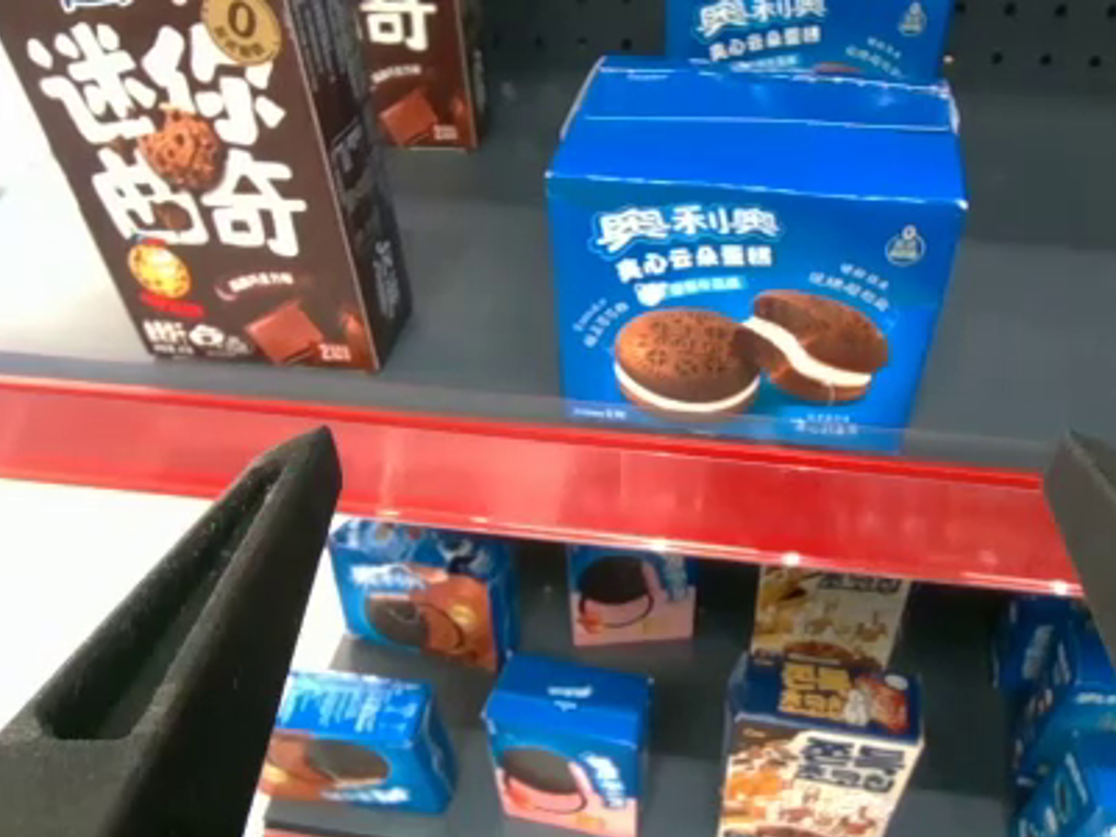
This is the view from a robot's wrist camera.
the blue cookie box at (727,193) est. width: 11.1cm
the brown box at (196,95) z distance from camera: 27.3cm
